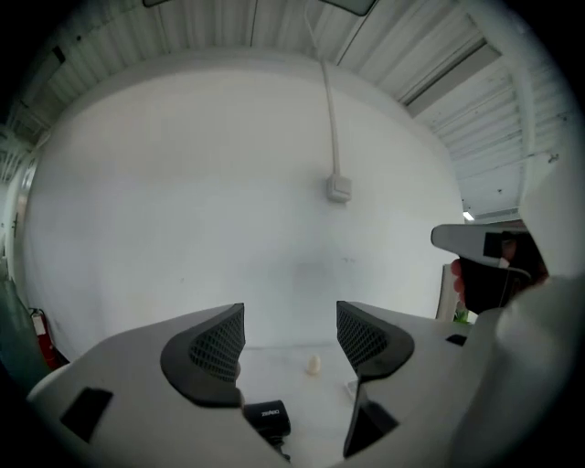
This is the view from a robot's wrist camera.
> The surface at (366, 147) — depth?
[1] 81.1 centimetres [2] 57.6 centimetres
2
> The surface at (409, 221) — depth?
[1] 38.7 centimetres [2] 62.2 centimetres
2
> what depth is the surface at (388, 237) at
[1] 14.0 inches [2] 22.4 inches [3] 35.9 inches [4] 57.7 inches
2
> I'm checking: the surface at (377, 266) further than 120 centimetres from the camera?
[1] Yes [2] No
2
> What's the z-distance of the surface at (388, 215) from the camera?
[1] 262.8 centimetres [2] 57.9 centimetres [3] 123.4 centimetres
2
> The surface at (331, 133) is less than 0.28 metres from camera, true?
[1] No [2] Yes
1
